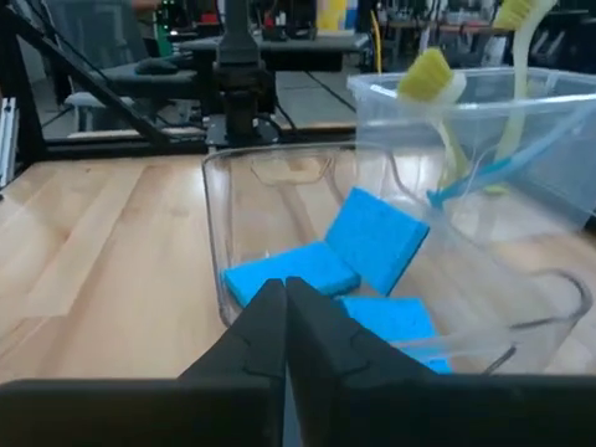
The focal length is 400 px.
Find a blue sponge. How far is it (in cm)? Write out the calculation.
Pixel: (309, 262)
Opposite edges: (225, 280), (346, 266)
Span in the image = √((346 − 225)² + (280 − 266)²) = 122 px
Physical span ≈ 10.6 cm
Distance from the camera = focal length × physical span ÷ span in the image = 400 × 10.6 ÷ 122 = 34.8 cm
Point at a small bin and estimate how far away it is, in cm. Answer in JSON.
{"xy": [505, 312], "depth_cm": 32.2}
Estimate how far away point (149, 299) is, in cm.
34.9
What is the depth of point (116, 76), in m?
1.138
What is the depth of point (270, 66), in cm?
98.6
